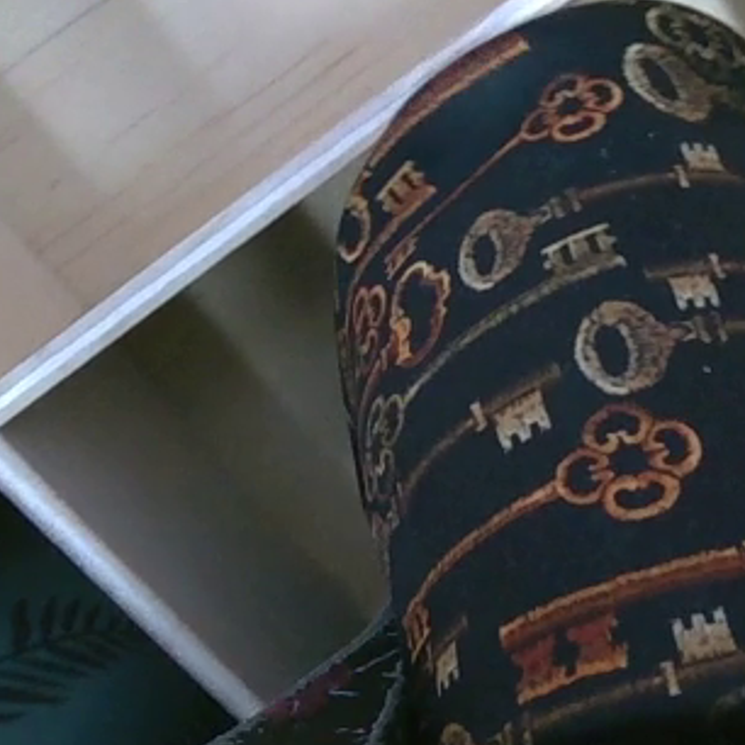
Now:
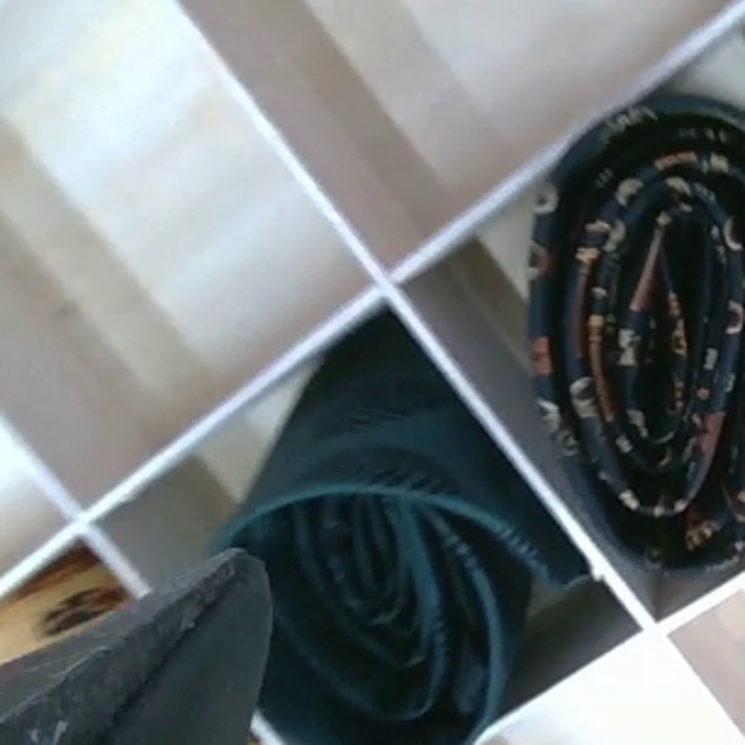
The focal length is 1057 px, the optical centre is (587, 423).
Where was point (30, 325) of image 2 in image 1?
out of view
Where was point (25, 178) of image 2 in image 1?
out of view
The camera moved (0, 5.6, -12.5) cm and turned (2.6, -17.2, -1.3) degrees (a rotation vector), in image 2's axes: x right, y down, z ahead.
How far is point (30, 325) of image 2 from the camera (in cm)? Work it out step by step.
Same point in image 1: out of view, so can't triangulate
Estimated depth ~ 29.8 cm
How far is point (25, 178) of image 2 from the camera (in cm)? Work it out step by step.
Same point in image 1: out of view, so can't triangulate
Estimated depth ~ 30.1 cm
